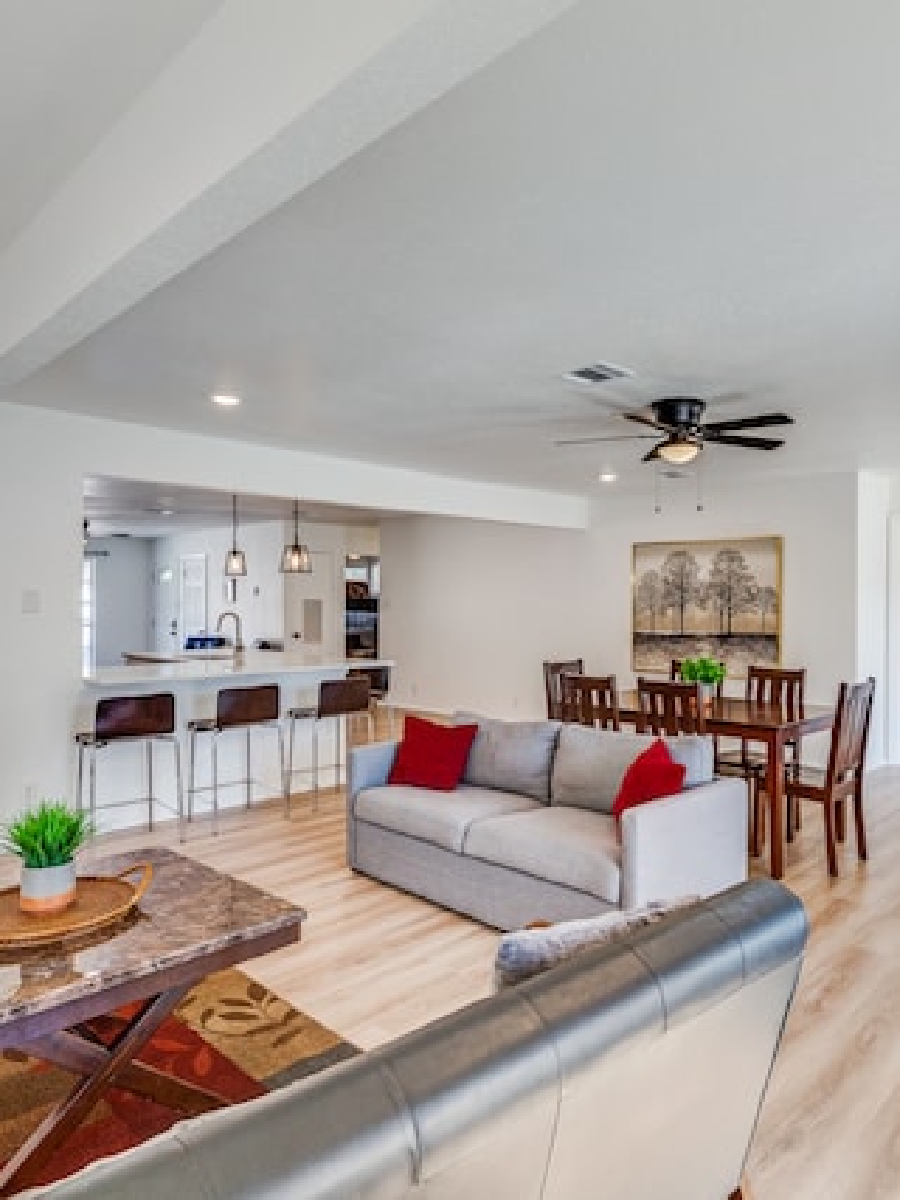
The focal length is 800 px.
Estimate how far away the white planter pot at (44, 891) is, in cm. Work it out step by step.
Edge pixels: (18, 888), (76, 888)
True size ≈ 14.8 cm
Size in pixels = 76 − 18 = 58 px
Distance from the camera = focal length × true size ÷ size in pixels = 800 × 14.8 ÷ 58 = 204.1 cm
